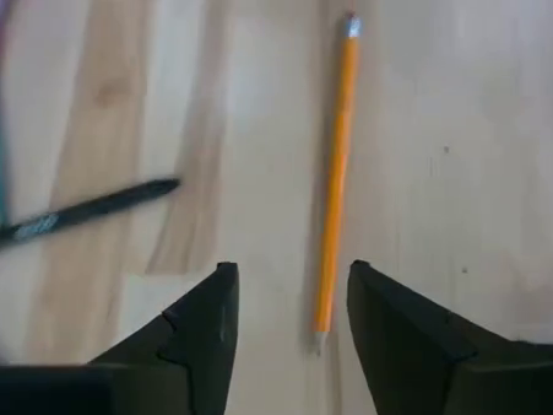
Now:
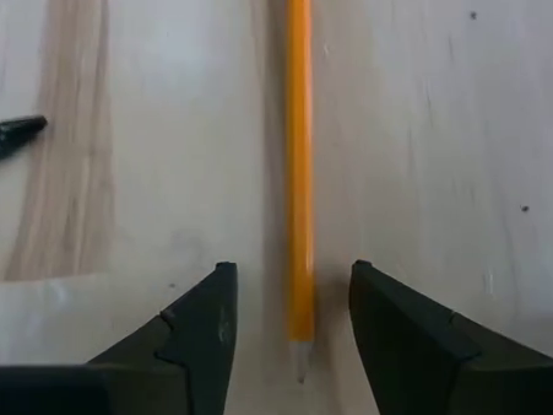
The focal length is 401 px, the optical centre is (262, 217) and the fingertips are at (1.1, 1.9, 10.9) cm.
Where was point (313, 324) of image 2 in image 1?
[329, 321]
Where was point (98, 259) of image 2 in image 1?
[203, 266]
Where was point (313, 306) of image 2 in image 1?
[331, 307]
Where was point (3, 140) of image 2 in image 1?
[153, 190]
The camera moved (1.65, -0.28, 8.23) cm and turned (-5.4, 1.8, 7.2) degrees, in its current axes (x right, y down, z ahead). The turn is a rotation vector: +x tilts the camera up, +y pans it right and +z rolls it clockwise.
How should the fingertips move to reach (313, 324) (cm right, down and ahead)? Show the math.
Match in image 1: (329, 321)
Lens distortion: small
Without the rotation = (329, 321) rotated by (5.4, -1.8, -7.2) degrees = (325, 273)
Disparity in y = 273 - 324 = -51 px
Pixels from centre = 273 - 217 = 56 px
Depth = (focal length * move down - pixels from centre * move ahead) / disparity = (401 * (-0.28) - 56 * 8.23) / (-51) = (-112.28 - 460.88) / (-51) = -573.16 / (-51) = 11.2 cm
Right of the camera = (x - centre x) * depth / focal length = (313 - 262) * 11.2 / 401 = 1.4 cm
Down from the camera = (y - centre y) * depth / focal length = (324 - 217) * 11.2 / 401 = 3.0 cm
From the fingertips = (right, down, depth) - fingertips = (1.4, 3.0, 11.2) - (1.1, 1.9, 10.9) = (0.3, 1.1, 0.3) cm
Would closing now pinch that exact spot? maybe
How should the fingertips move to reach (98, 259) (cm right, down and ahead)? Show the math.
Match in image 1: (203, 266)
Lens distortion: small
Without the rotation = (203, 266) rotated by (5.4, -1.8, -7.2) degrees = (195, 236)
Disparity in x = 195 - 98 = 97 px
Pixels from centre = 195 - 262 = -67 px
Depth = (focal length * move right - pixels from centre * move ahead) / disparity = (401 * 1.65 - (-67) * 8.23) / 97 = (661.65 - (-551.41)) / 97 = 1213.06 / 97 = 12.5 cm
Right of the camera = (x - centre x) * depth / focal length = (98 - 262) * 12.5 / 401 = -5.1 cm
Down from the camera = (y - centre y) * depth / focal length = (259 - 217) * 12.5 / 401 = 1.3 cm
From the fingertips = (right, down, depth) - fingertips = (-5.1, 1.3, 12.5) - (1.1, 1.9, 10.9) = (-6.2, -0.6, 1.6) cm
Would closing now pinch that exact spot? no
